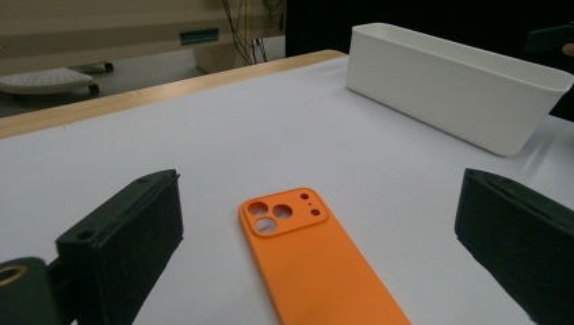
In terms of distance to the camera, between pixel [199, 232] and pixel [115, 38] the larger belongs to pixel [115, 38].
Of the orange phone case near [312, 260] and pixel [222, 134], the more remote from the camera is pixel [222, 134].
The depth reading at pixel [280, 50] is 1946mm.
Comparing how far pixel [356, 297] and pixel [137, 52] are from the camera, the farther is pixel [137, 52].
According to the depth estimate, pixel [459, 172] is 333mm from the camera.
